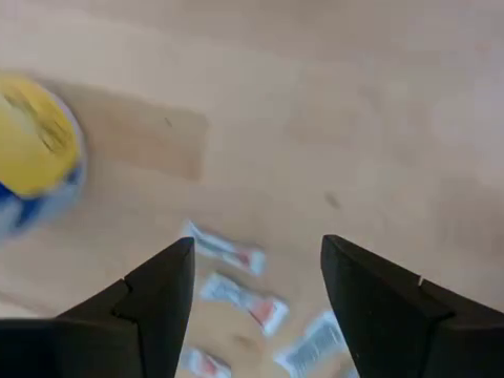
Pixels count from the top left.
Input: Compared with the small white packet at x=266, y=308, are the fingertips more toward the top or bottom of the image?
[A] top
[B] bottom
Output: [A]
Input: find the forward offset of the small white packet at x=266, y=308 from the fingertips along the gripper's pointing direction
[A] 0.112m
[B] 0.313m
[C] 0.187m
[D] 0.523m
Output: [A]
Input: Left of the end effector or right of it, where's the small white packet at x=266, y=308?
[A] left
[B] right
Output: [B]
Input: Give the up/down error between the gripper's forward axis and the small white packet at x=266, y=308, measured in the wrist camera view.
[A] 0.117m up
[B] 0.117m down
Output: [B]
